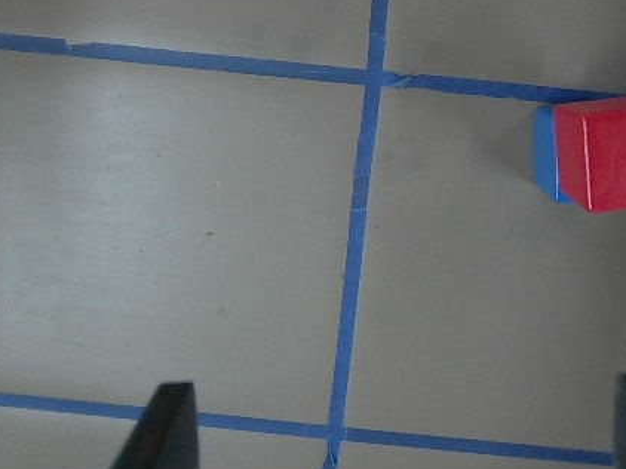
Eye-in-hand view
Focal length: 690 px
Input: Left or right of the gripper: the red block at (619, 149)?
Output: Right.
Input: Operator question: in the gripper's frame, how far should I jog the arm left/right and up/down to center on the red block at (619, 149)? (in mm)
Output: Right: 117 mm; up: 41 mm.
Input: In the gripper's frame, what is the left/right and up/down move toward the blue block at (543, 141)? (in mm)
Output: Right: 101 mm; up: 38 mm.
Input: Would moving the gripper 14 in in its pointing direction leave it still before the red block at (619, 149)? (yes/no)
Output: No.
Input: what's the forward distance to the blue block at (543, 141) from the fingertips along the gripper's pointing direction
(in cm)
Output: 24.8 cm.
